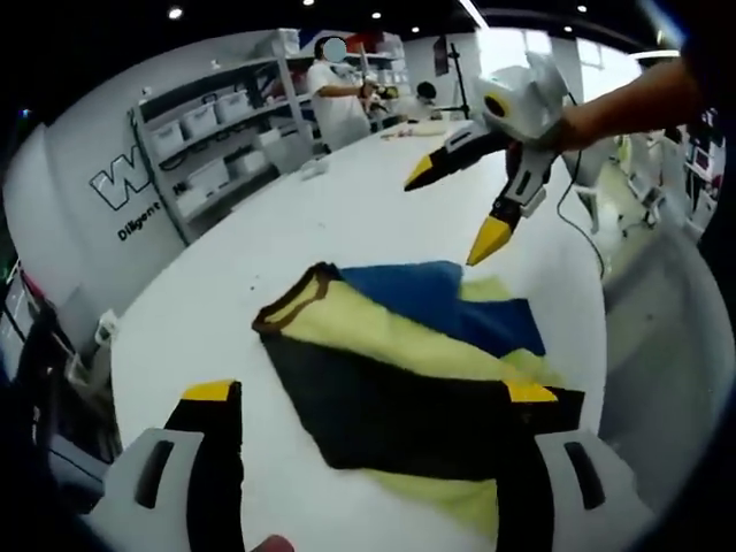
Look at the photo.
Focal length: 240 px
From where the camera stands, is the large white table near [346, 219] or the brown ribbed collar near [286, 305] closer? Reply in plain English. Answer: In the comparison between the large white table near [346, 219] and the brown ribbed collar near [286, 305], the closer to the camera is the brown ribbed collar.
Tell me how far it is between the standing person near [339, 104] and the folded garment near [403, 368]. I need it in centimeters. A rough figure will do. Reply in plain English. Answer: The standing person near [339, 104] and the folded garment near [403, 368] sit about 162 centimeters from each other.
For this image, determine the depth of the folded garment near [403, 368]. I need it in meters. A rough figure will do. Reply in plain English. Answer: The depth of the folded garment near [403, 368] is 0.24 meters.
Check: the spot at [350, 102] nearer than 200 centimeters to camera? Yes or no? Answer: yes
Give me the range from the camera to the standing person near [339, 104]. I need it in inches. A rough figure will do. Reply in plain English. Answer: The standing person near [339, 104] sits 51 inches from the camera.
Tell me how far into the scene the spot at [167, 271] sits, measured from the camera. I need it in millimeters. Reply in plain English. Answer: The range from the camera to the spot at [167, 271] is 654 millimeters.
